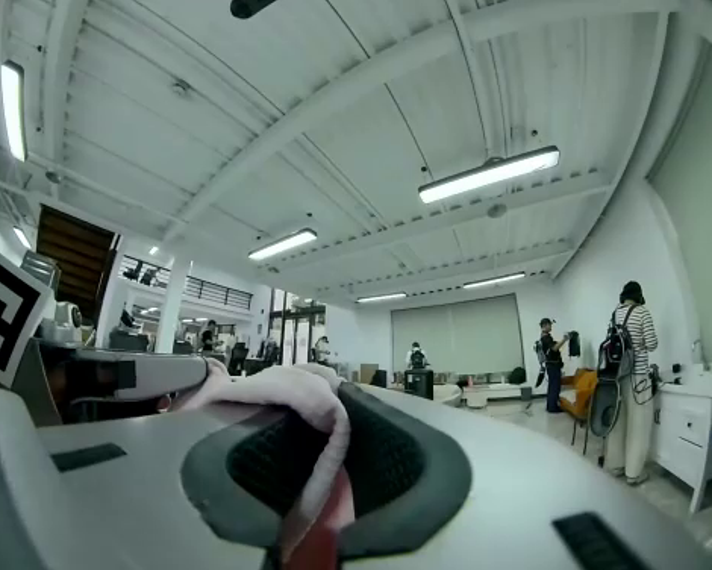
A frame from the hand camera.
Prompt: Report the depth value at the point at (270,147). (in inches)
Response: 57.6 inches

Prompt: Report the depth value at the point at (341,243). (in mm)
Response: 3332 millimeters

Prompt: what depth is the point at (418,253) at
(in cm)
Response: 379.4 centimeters

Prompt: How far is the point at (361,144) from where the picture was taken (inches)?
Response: 68.2 inches

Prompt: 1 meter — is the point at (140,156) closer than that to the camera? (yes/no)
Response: no

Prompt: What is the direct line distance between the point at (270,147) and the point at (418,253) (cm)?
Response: 291.1 centimeters

